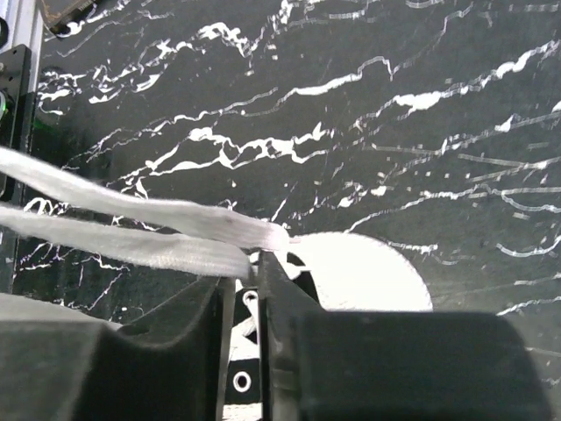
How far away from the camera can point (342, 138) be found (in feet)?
0.862

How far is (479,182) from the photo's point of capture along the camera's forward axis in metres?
0.226

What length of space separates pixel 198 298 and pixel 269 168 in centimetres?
18.6

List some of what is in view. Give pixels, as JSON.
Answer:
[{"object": "white laces", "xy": [156, 250]}]

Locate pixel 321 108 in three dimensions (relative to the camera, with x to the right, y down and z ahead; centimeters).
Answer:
(2.9, -7.3, 27.6)

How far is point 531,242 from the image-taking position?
0.207 metres

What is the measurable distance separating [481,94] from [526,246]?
99 millimetres

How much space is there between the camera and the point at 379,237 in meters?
0.232

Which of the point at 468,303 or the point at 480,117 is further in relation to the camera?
the point at 480,117

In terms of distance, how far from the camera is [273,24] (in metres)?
0.319

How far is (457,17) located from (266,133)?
15.5 centimetres

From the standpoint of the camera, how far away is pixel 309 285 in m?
0.193

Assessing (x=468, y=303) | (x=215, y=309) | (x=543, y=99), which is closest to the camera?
(x=215, y=309)

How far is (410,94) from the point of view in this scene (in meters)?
0.259

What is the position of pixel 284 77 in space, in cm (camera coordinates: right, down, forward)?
(0.3, -10.3, 29.6)

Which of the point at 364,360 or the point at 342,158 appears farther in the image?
the point at 342,158

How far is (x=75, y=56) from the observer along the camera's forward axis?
38.9cm

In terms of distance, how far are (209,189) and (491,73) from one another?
0.666 ft
